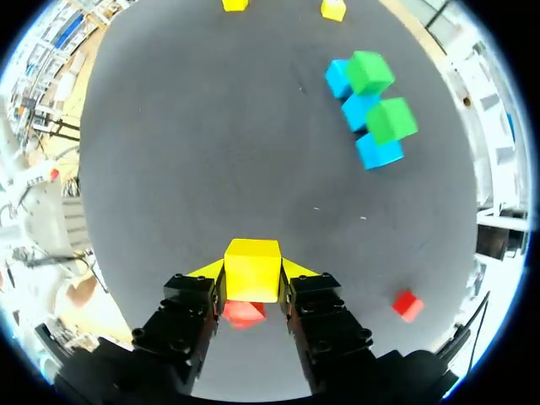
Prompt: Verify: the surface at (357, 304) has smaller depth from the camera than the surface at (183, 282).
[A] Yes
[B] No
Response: B

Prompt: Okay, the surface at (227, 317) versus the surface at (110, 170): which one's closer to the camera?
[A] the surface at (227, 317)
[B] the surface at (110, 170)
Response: A

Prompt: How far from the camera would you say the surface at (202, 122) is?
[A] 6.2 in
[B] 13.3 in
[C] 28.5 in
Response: A

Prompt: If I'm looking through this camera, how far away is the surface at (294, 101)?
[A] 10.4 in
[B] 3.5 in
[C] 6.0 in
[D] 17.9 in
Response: C

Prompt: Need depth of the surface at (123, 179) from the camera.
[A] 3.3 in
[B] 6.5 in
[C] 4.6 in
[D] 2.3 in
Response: B

